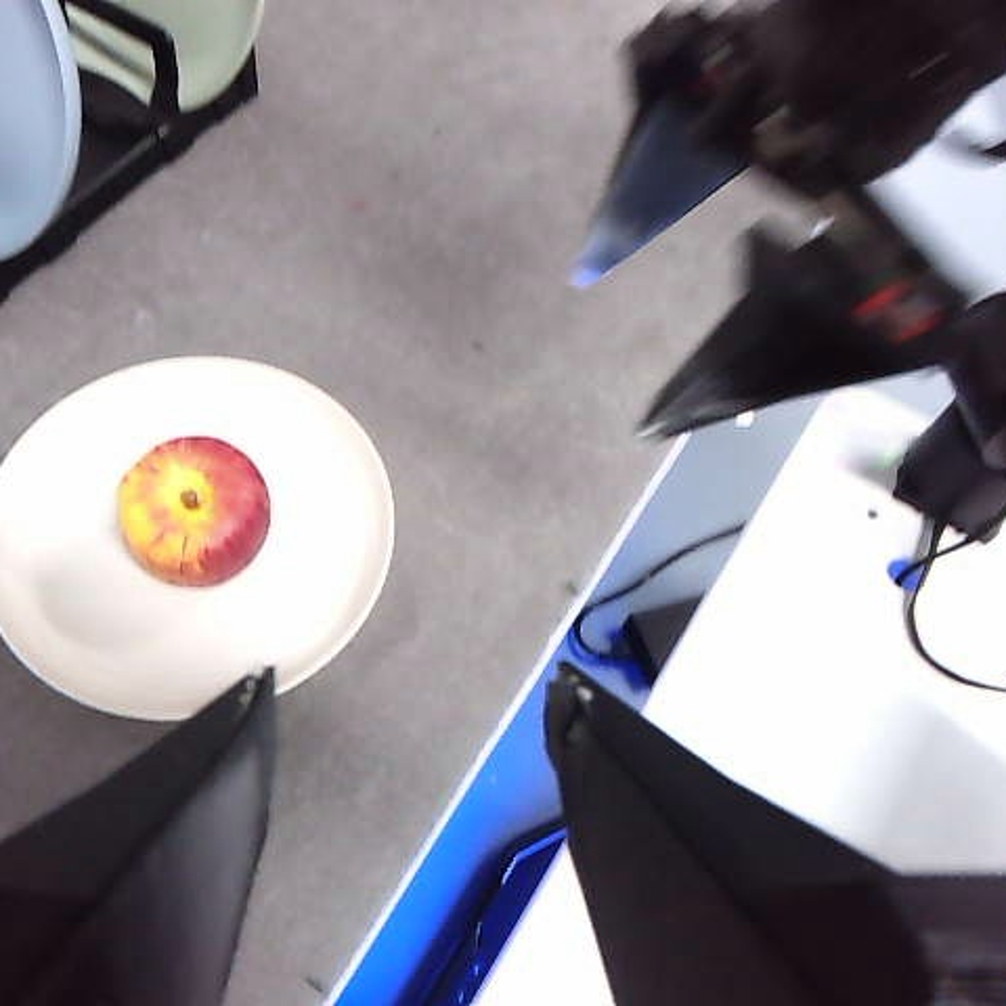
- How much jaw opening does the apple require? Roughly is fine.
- Probably around 7 cm.
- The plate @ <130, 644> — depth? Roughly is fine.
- 46 cm.
